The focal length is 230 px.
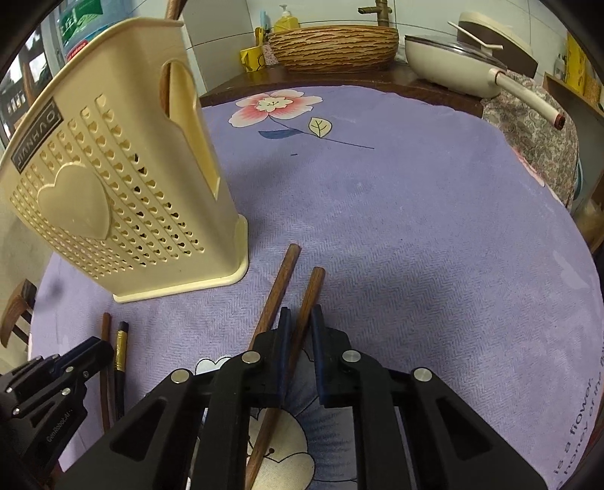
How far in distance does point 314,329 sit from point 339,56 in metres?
0.60

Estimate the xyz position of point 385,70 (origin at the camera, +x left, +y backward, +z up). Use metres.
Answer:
(-0.239, -0.474, 0.525)

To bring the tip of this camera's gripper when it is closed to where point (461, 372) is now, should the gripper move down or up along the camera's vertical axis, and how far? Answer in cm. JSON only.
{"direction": "down", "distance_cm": 2.7}

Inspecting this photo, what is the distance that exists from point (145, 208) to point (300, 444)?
13.7 centimetres

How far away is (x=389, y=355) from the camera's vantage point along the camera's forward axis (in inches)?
4.22

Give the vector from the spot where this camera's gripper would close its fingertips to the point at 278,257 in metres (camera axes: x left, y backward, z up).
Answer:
(0.017, -0.026, 0.034)

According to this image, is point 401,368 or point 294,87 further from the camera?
point 294,87

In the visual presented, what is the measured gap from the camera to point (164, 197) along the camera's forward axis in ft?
0.28

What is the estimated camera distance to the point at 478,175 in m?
0.17

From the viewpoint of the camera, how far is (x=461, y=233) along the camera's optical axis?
13.9cm

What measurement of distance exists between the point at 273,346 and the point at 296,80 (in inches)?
23.36

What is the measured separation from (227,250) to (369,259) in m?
0.09

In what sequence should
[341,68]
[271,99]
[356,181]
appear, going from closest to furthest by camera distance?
1. [356,181]
2. [271,99]
3. [341,68]

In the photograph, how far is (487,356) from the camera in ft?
0.30

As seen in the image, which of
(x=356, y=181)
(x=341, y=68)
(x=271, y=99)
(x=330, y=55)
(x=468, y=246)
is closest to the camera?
(x=468, y=246)

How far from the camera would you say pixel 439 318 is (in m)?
0.11

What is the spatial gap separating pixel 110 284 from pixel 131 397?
8.7cm

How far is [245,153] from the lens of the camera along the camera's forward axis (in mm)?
243

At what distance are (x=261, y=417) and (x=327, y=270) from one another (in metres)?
0.10

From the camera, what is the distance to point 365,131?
236 millimetres

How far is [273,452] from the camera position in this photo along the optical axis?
87 millimetres

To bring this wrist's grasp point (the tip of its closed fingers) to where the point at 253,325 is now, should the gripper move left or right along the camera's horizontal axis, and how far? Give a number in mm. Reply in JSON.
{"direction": "left", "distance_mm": 30}

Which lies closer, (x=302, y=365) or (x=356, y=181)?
(x=302, y=365)

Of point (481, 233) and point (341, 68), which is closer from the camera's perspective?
point (481, 233)

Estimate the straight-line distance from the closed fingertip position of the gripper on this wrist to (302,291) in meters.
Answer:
0.02

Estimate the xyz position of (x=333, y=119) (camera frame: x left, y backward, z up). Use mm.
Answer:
(-41, -267, 177)

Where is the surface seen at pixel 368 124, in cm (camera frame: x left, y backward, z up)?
(-8.2, -24.7, 16.0)
